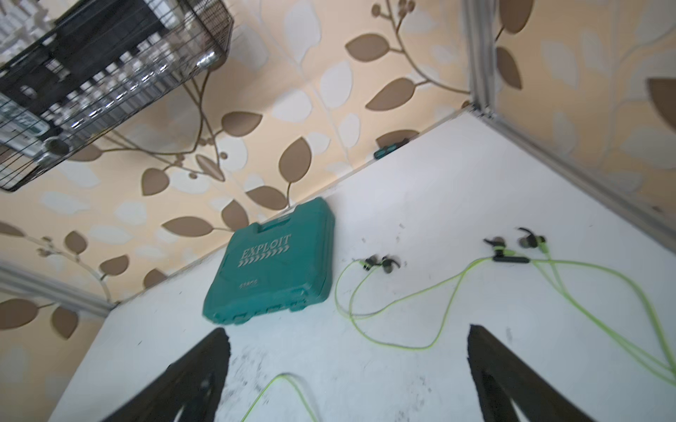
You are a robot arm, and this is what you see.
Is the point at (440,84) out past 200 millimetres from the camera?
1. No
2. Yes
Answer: 2. Yes
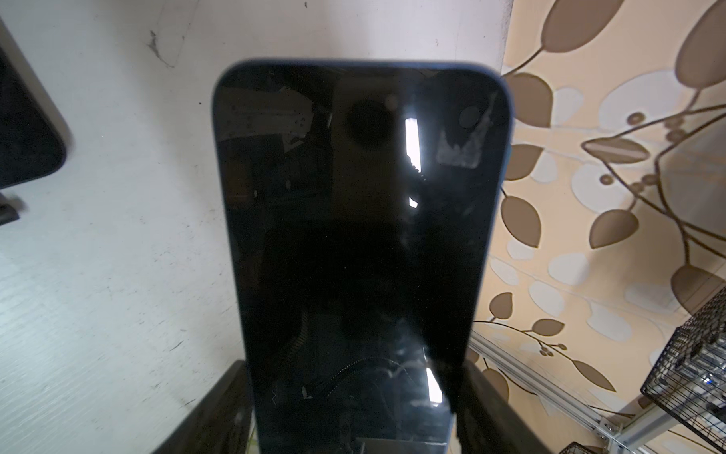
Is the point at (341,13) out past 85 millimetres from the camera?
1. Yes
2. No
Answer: 1. Yes
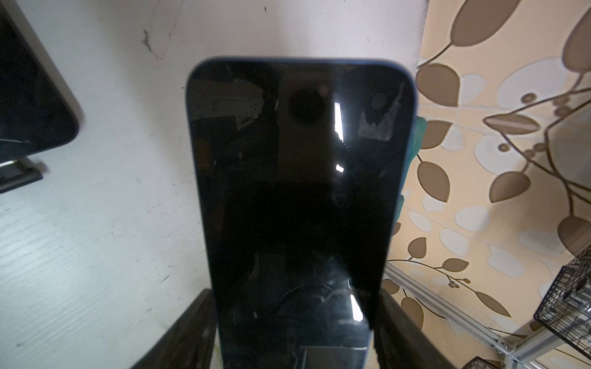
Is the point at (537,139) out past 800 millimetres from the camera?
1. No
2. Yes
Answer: 1. No
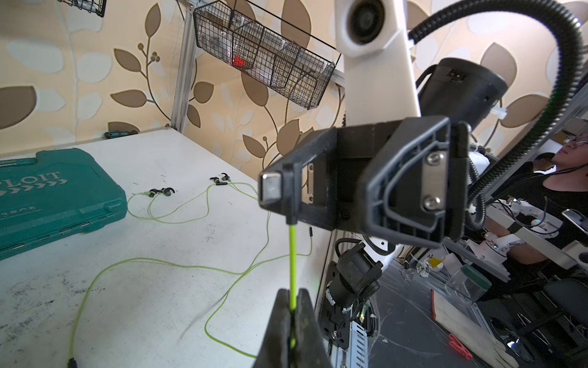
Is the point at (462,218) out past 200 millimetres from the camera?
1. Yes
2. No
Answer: 2. No
